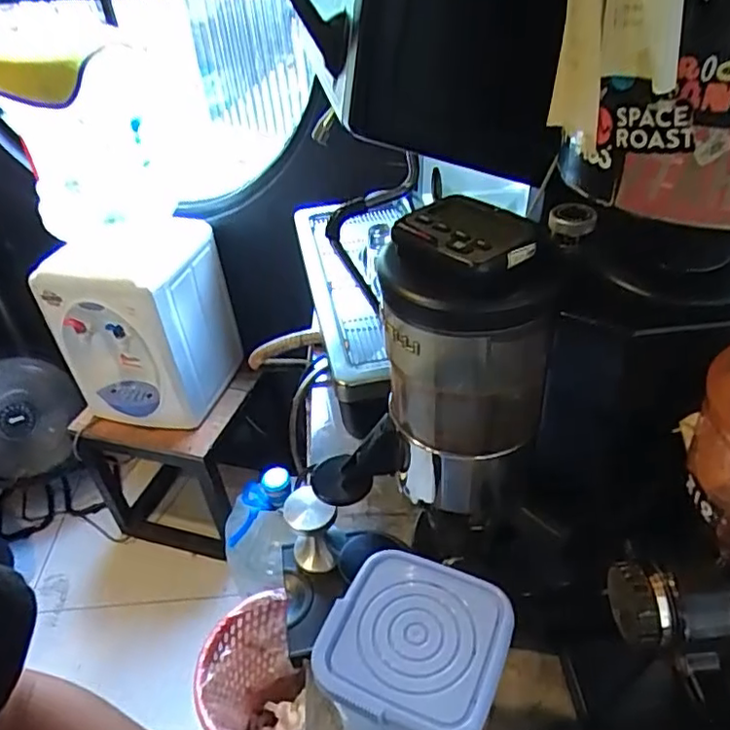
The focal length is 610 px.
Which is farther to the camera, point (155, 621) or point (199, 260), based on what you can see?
point (155, 621)

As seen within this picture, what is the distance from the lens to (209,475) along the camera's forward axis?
1453 mm

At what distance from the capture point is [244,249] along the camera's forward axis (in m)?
1.364

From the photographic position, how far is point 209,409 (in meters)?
1.492

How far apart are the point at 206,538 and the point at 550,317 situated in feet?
5.075

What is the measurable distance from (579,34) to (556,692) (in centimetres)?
50.8

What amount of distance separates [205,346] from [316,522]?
0.956 m

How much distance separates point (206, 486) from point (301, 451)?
2.238 feet

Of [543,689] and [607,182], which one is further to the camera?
[543,689]

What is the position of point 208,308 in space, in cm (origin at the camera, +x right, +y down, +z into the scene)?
(-36.9, -13.4, 145.0)

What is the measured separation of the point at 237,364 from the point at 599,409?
3.850 feet

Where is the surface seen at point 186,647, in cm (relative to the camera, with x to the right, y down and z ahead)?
(-45.7, 72.4, 157.3)

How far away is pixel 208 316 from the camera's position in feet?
4.786

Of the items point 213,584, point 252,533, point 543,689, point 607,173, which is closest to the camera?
point 607,173

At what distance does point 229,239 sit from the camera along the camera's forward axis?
4.579ft

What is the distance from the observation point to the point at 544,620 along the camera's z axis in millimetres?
533

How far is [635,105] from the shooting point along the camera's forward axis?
0.302 m

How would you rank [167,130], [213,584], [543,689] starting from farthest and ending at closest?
[213,584] > [167,130] > [543,689]

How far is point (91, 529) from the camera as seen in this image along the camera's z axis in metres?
1.842

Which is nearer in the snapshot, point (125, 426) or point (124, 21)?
point (124, 21)

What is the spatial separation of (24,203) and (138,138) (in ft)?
1.668

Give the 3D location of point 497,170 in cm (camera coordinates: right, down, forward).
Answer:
(9.7, -14.2, 45.0)

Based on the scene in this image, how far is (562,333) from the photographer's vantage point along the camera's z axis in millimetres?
393
